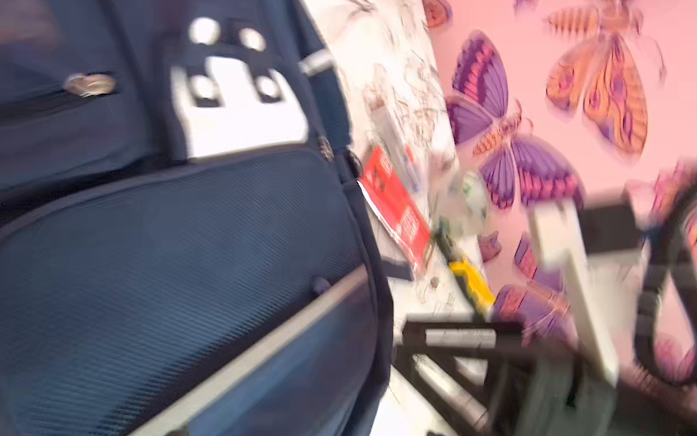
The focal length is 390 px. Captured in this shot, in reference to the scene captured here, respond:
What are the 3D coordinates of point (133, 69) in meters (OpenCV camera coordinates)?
(-0.119, -0.076, 0.204)

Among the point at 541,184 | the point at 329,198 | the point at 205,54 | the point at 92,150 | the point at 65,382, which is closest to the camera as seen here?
the point at 65,382

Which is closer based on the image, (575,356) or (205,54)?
(575,356)

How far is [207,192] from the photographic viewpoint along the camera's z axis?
21.5cm

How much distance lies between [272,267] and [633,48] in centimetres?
62.4

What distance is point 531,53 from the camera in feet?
2.224

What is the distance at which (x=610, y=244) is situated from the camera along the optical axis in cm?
21.6

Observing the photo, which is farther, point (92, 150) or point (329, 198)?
point (329, 198)

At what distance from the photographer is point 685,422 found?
0.676 ft

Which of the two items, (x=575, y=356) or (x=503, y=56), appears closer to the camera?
(x=575, y=356)

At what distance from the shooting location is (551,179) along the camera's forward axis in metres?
0.676

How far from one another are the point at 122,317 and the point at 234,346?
58 mm

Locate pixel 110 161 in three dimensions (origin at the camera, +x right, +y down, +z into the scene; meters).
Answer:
(-0.122, -0.027, 0.187)

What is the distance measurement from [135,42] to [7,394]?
17.3 cm

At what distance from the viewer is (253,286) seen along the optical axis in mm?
219

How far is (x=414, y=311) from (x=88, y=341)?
1.333ft

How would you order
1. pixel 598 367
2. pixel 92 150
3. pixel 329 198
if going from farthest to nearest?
pixel 329 198
pixel 598 367
pixel 92 150

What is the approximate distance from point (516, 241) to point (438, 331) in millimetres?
493

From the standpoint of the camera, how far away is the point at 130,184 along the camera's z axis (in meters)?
0.188

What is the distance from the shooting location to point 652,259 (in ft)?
0.706

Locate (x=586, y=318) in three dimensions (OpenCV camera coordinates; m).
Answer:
(0.120, 0.049, 0.212)

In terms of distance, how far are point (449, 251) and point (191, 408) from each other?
18.29 inches

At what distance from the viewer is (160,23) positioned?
22.5 cm
